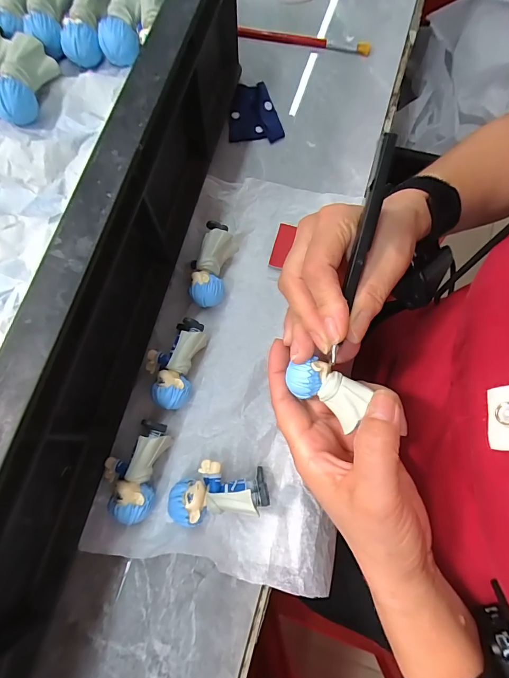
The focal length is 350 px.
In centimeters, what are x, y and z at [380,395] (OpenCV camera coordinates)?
(6.6, 3.0, 18.4)

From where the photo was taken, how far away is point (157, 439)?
218mm

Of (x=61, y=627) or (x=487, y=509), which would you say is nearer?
(x=487, y=509)

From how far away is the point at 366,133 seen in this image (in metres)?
0.32

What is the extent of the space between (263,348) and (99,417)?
0.393ft

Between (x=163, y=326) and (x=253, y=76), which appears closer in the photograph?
(x=163, y=326)

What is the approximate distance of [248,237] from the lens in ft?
0.96

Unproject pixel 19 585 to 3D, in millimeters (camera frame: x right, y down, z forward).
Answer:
(-124, 131, 187)

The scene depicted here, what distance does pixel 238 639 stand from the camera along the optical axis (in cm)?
20.8

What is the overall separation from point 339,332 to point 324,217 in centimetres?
7.0

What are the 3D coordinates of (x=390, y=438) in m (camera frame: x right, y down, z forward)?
(0.064, 0.047, 0.166)

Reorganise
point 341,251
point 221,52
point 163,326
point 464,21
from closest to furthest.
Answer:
1. point 341,251
2. point 163,326
3. point 221,52
4. point 464,21

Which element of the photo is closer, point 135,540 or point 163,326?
point 135,540

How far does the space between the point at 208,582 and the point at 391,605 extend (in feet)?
0.35

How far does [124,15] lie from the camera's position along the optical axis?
9.93 inches

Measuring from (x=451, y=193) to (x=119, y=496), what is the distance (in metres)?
0.31

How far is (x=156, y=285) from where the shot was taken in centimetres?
26.4

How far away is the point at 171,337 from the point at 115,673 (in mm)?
206

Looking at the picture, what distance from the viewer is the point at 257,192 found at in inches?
11.72

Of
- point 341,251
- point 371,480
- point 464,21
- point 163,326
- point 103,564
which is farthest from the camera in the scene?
point 464,21

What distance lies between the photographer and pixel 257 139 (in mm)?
319

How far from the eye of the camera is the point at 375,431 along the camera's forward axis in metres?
0.17

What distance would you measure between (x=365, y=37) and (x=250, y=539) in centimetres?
44.2
